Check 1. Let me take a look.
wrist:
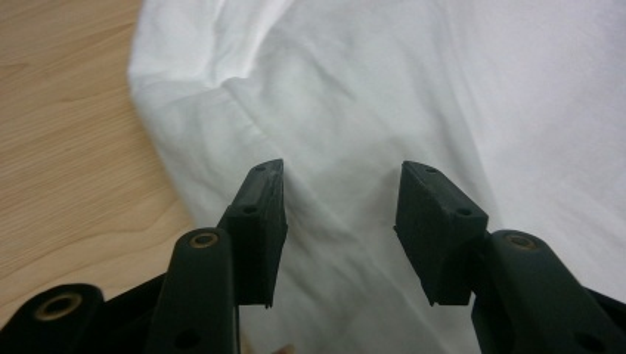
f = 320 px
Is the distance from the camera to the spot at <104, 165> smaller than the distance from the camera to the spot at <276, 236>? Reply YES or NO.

NO

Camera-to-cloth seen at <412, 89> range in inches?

6.5 inches

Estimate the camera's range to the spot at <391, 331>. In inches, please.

4.0 inches

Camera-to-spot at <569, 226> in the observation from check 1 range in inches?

5.1 inches

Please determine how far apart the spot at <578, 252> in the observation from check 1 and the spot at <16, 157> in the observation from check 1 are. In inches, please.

10.8 inches

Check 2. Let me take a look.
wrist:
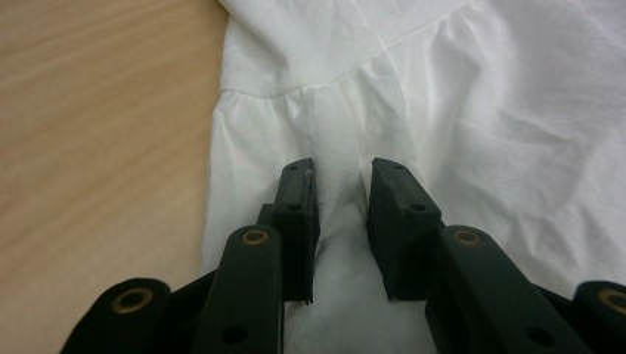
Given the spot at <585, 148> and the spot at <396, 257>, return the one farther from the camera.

the spot at <585, 148>

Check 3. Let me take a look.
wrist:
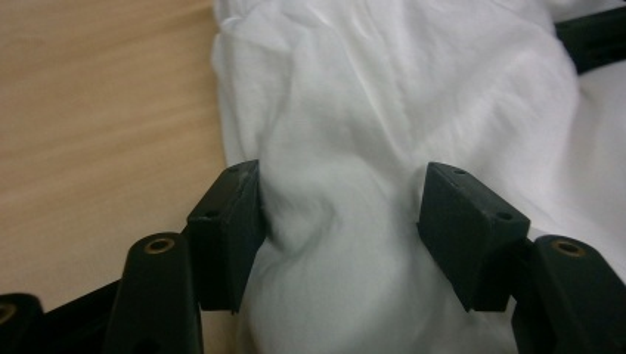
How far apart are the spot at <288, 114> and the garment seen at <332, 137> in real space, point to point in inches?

0.7 inches

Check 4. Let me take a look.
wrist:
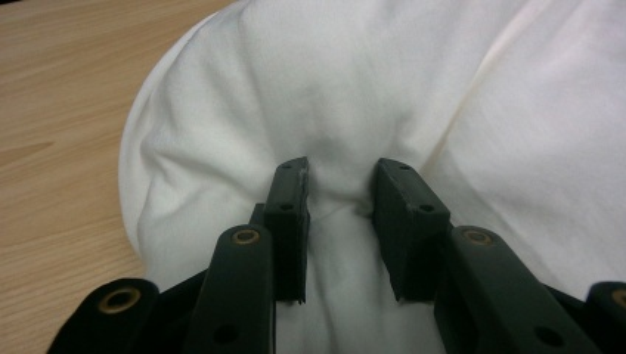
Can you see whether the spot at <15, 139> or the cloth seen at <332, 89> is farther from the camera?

the spot at <15, 139>

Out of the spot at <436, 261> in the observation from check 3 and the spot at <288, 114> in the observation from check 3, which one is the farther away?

the spot at <288, 114> in the observation from check 3

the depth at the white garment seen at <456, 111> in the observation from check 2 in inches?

6.3 inches

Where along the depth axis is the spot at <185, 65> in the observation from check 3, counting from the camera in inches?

5.7 inches

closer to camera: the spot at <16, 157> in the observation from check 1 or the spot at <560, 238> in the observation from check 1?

the spot at <560, 238> in the observation from check 1

